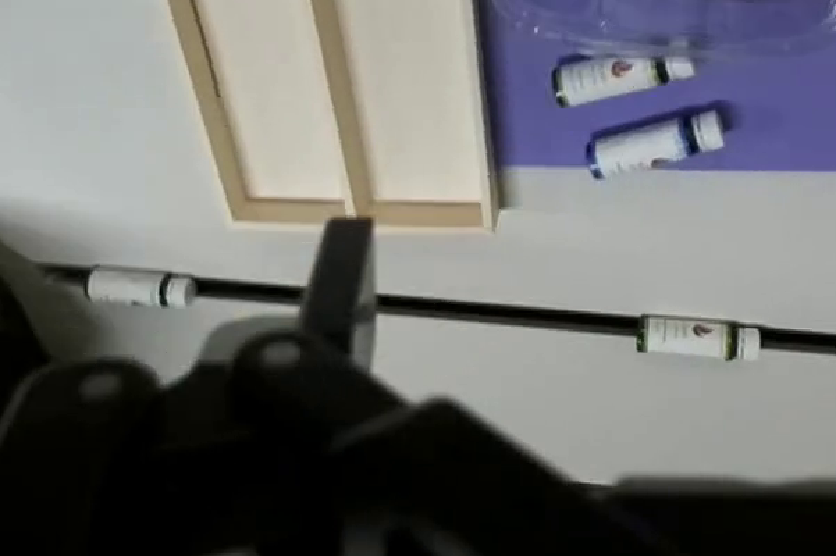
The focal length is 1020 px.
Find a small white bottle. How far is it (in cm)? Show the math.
Pixel: (651, 146)
Edge pixels: (589, 161), (724, 128)
Apparent span = √((724 − 589)² + (161 − 128)²) = 139 px
Real span ≈ 7.9 cm
Distance = focal length × real span ÷ apparent span = 1020 × 7.9 ÷ 139 = 58.0 cm
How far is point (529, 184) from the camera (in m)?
0.643
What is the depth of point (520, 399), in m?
0.755
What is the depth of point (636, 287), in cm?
67.5
